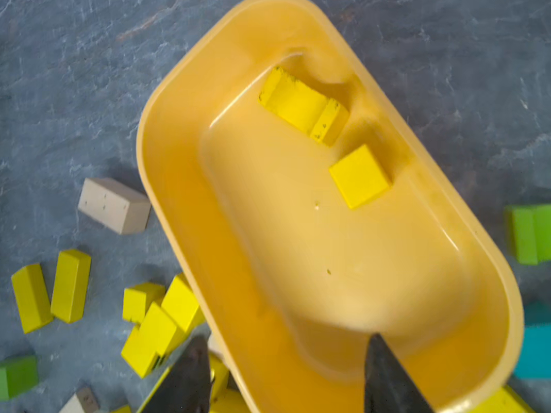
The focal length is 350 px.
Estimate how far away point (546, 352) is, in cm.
18.8
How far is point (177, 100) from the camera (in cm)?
25.6
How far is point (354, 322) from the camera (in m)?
0.25
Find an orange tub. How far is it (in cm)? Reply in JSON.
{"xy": [306, 273], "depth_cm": 26.2}
